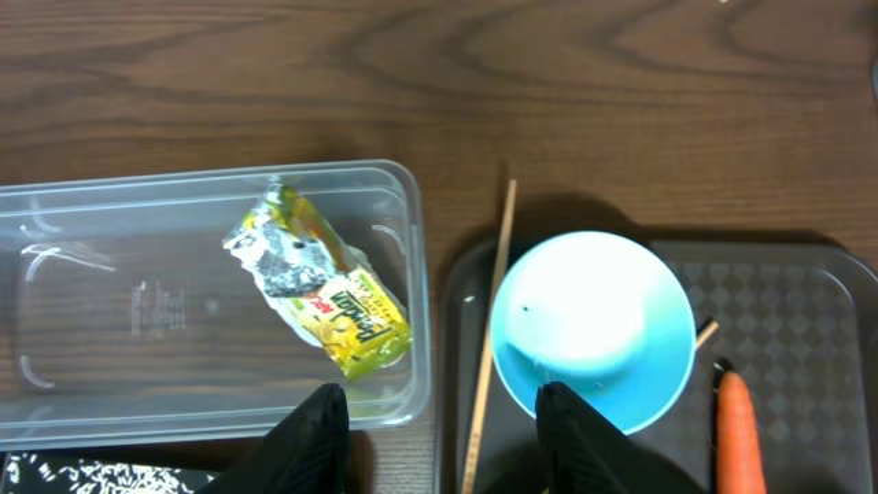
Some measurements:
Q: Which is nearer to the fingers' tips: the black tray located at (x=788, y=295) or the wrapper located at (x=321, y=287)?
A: wrapper
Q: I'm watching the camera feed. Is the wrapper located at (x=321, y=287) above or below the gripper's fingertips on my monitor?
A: above
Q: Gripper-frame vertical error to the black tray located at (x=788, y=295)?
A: 9.3 cm down
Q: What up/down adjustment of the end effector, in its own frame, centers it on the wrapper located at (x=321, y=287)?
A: 7.2 cm down
